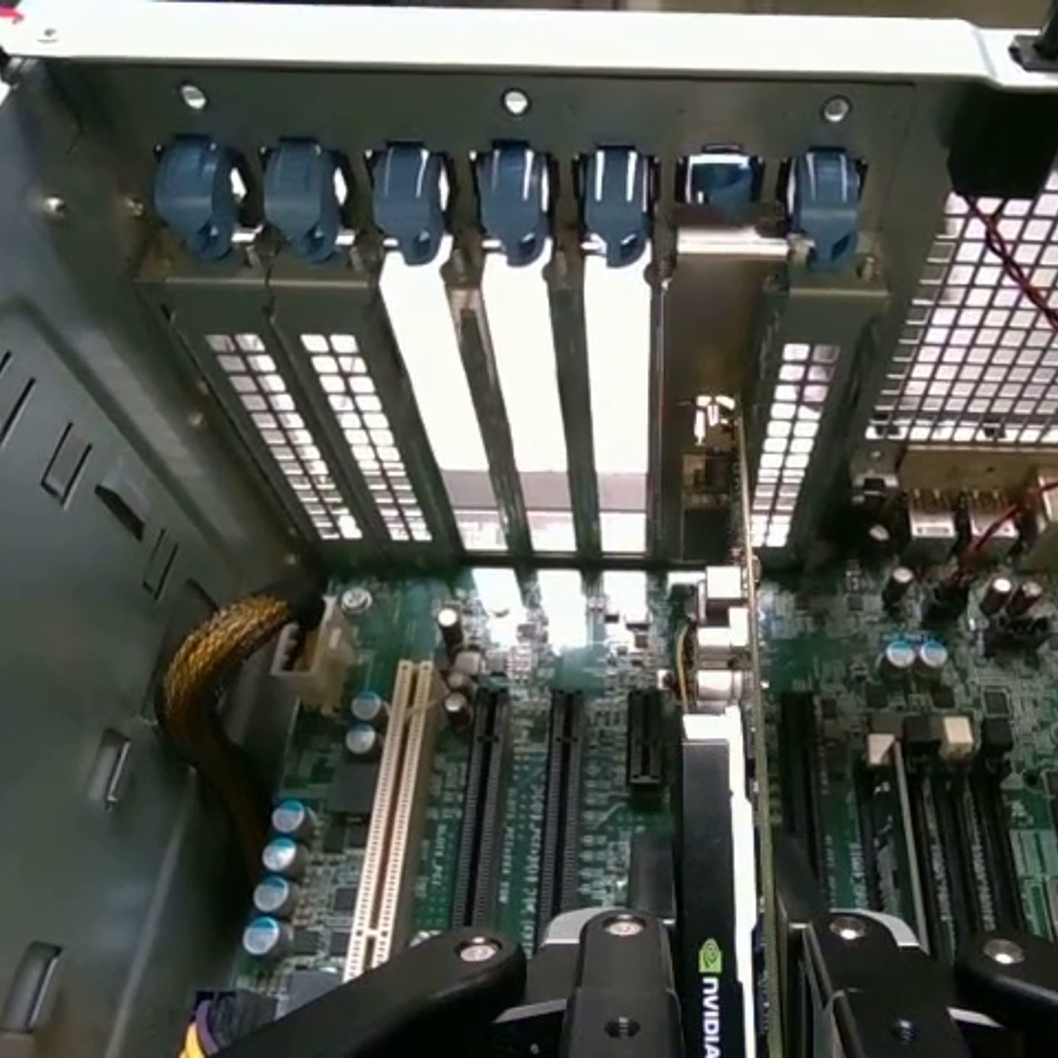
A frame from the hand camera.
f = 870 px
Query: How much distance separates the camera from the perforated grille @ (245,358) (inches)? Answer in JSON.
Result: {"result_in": 7.4}
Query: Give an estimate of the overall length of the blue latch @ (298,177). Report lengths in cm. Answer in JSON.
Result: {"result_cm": 2.1}
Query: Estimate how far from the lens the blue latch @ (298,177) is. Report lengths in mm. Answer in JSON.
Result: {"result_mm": 162}
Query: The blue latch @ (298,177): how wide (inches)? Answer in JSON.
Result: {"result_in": 0.5}
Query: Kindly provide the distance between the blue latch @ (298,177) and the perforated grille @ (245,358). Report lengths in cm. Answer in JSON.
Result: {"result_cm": 4.4}
